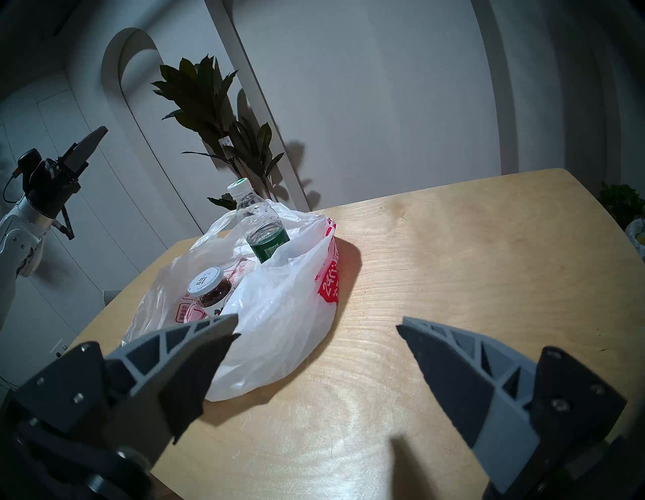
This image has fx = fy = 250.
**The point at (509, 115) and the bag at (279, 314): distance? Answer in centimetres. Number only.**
166.6

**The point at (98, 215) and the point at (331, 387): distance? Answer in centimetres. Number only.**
307.6

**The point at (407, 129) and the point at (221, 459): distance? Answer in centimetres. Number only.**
154.8

